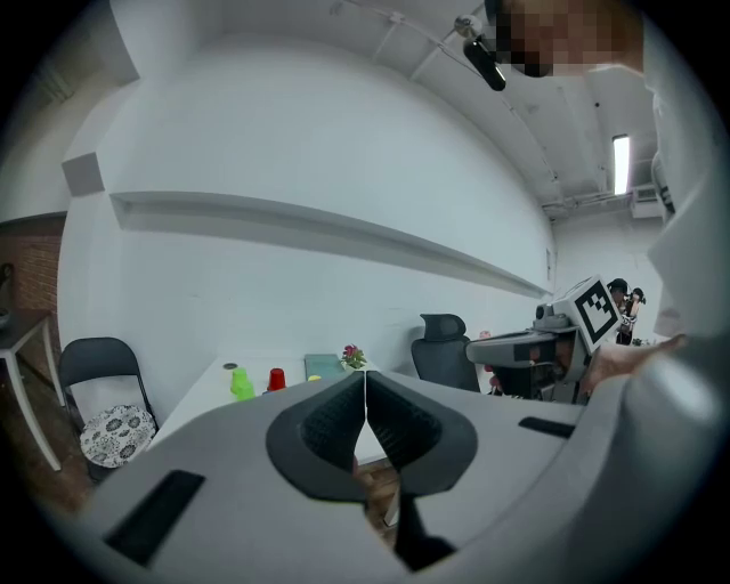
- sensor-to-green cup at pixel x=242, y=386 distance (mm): 408
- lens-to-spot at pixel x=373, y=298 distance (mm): 982
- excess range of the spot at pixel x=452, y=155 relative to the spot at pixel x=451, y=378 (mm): 253
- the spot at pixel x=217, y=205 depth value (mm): 618
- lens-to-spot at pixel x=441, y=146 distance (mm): 1035
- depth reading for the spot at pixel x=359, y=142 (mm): 755
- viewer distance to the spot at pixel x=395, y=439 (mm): 72
